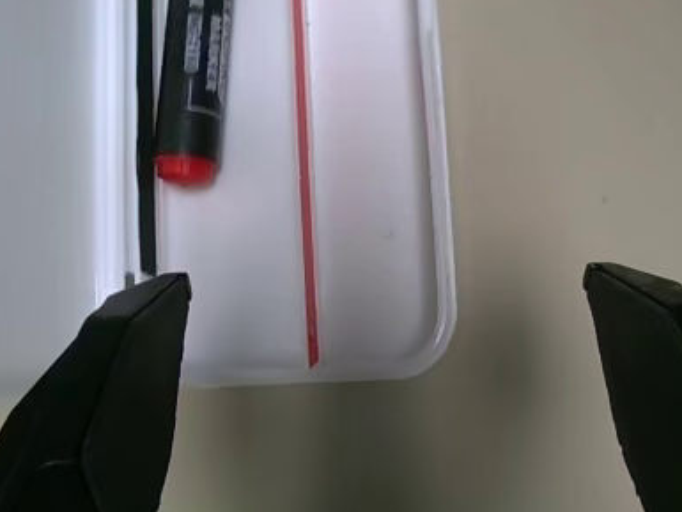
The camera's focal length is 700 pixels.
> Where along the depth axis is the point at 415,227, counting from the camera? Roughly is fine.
Relative to the camera, the point at 415,227 sits at a depth of 19 centimeters.
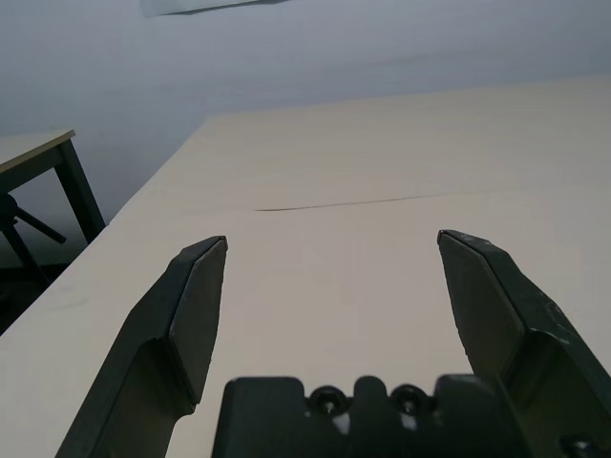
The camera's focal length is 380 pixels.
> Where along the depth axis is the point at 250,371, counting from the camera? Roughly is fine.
Relative to the camera, the point at 250,371 sits at a depth of 24 centimeters.
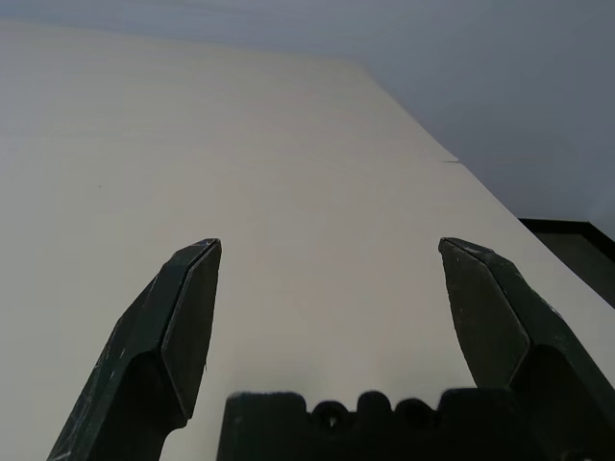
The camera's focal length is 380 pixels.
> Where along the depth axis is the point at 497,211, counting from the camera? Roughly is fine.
Relative to the camera, the point at 497,211 sits at a depth of 37 centimeters.
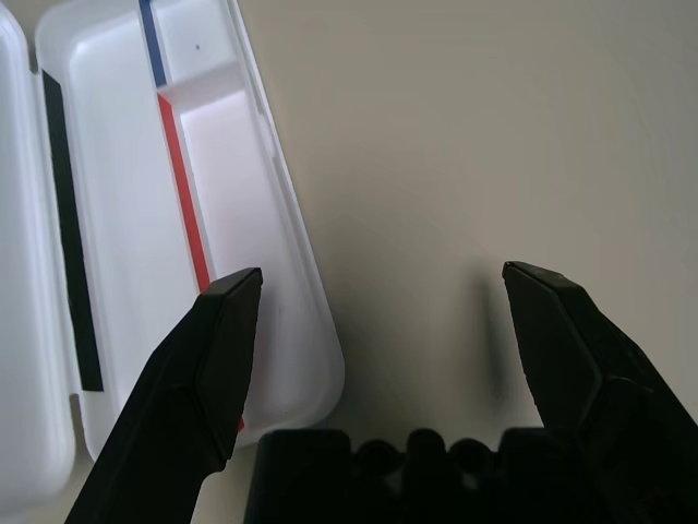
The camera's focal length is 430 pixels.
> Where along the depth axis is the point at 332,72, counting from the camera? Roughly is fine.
Relative to the camera, the point at 332,72 sits at a depth of 16 centimeters.
